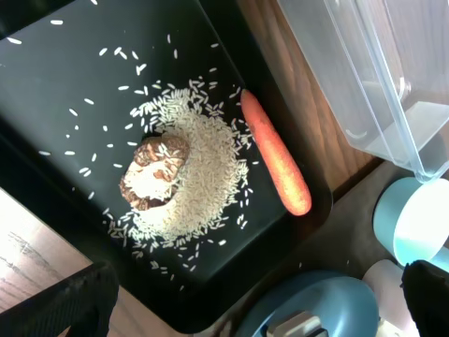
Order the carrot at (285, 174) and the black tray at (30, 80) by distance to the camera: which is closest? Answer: The black tray.
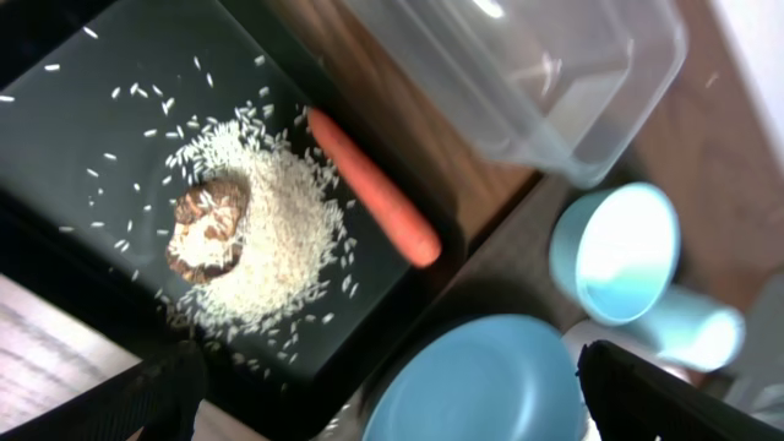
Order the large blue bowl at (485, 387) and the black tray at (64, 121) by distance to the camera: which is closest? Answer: The black tray.
